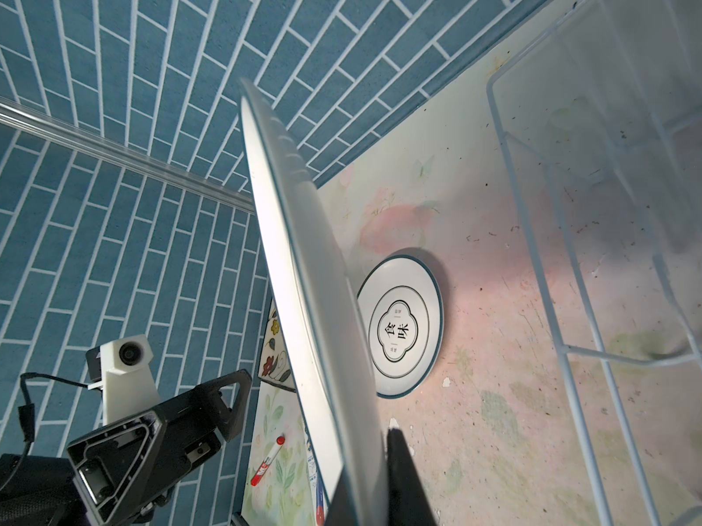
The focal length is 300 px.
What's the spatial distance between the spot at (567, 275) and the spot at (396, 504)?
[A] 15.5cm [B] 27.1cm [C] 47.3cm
B
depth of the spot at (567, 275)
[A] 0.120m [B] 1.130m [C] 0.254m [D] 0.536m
C
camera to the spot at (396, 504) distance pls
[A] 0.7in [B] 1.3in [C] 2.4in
C
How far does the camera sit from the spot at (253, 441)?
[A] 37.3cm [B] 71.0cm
B
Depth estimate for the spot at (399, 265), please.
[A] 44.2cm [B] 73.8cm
A
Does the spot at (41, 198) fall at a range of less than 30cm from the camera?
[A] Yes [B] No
B
